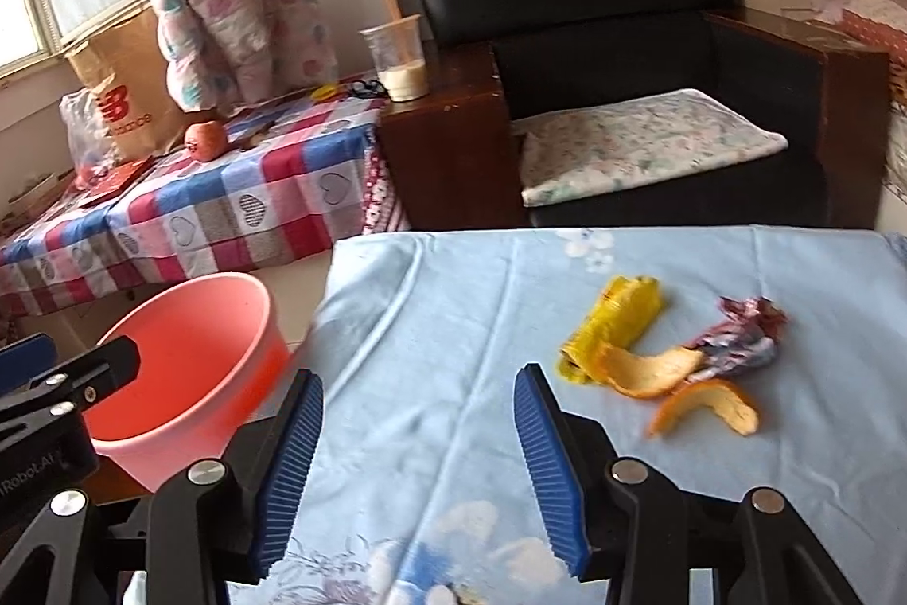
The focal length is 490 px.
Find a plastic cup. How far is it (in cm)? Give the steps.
Pixel: (395, 53)
Edges: (375, 69), (423, 54)
Size in the image = sqrt((423 - 375)**2 + (69 - 54)**2) = 50 px
Real size ~ 7.6 cm
Depth = focal length * real size / size in the image = 490 * 7.6 / 50 = 74.5 cm
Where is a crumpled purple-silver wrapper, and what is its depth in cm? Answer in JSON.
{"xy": [745, 340], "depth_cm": 24.6}
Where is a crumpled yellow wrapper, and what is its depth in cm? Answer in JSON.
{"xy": [615, 324], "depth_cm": 30.1}
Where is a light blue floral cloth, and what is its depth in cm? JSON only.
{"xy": [813, 464], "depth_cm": 18.3}
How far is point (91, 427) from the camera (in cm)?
34.9
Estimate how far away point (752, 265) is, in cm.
31.9
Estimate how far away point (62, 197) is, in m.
1.14
